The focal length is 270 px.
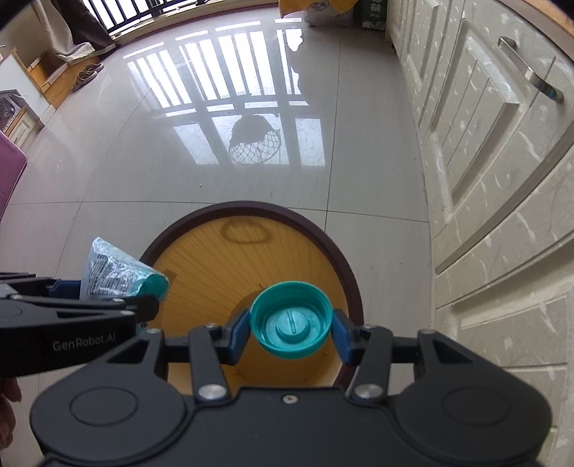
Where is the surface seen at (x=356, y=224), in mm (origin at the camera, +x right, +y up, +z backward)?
(130, 51, -540)

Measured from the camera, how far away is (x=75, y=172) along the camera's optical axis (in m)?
0.761

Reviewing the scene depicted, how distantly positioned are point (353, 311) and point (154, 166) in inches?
28.15

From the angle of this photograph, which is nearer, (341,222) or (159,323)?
(159,323)

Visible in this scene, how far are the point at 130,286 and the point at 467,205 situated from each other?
15.01 inches

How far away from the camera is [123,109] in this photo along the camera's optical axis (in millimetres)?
870

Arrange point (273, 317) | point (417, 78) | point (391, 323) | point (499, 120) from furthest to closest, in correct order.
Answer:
point (417, 78) > point (391, 323) > point (499, 120) > point (273, 317)

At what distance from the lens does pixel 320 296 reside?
149 mm

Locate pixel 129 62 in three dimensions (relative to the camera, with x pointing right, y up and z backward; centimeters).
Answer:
(-103.0, 117.8, -113.2)

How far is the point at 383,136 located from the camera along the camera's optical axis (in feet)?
2.054

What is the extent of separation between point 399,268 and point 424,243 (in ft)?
0.264

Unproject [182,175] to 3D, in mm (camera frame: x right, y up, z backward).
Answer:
(-295, 198, -652)

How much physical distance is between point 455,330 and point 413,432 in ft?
1.100

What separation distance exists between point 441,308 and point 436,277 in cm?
6.2

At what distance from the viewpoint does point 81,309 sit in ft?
0.322

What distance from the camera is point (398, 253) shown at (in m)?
0.505

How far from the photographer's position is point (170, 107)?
31.42 inches

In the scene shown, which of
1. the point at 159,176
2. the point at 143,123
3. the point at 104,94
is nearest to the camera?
the point at 159,176

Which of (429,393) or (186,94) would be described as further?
(186,94)

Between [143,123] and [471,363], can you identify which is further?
[143,123]

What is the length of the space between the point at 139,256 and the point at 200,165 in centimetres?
28.6

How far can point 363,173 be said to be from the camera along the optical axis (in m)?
0.586

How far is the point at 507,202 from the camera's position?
20.3cm
